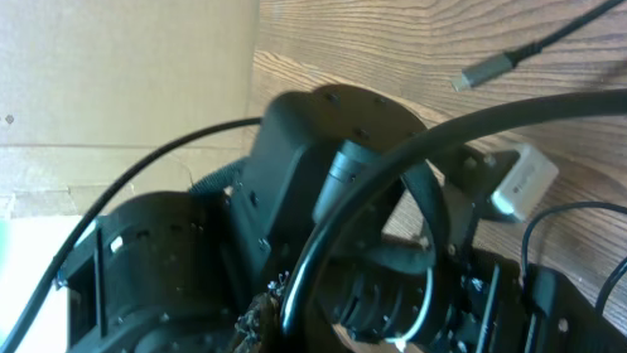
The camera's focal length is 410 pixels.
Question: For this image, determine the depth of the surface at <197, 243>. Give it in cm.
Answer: 18.1 cm

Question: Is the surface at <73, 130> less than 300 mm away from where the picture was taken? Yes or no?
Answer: no

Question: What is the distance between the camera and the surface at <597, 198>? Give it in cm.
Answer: 29.5 cm

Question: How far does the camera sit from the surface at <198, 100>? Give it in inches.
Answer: 32.8 in

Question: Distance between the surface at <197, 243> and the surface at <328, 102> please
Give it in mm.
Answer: 85 mm

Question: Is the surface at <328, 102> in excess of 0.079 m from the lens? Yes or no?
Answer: yes

